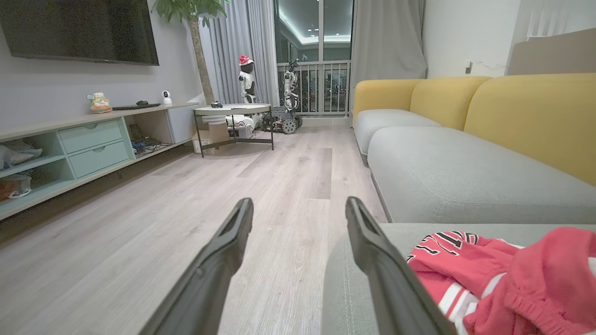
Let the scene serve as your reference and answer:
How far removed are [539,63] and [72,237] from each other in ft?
8.610

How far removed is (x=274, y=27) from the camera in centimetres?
353.8

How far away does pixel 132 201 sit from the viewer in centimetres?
147.0

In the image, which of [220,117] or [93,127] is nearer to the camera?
[93,127]

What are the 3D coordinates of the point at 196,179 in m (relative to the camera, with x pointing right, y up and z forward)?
(-0.769, -0.085, 1.778)

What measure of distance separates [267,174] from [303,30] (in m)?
3.013

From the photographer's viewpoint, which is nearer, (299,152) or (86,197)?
(86,197)

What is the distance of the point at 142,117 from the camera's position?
212.3 cm

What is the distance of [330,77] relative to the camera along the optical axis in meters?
3.855

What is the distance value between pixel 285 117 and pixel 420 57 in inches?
77.34

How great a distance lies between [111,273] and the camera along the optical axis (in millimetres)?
882

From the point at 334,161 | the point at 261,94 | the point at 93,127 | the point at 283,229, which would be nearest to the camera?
the point at 283,229

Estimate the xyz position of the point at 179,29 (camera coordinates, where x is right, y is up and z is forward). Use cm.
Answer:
(-136.9, 161.4, 267.7)

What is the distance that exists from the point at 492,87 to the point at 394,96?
1.414 meters

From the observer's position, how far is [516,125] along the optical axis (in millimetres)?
1084

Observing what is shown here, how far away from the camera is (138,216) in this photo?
1290mm

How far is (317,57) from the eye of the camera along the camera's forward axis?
383.3cm

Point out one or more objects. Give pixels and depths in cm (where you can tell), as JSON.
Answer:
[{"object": "seat", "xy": [344, 288], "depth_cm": 37.7}, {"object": "red clothing", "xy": [489, 275]}]
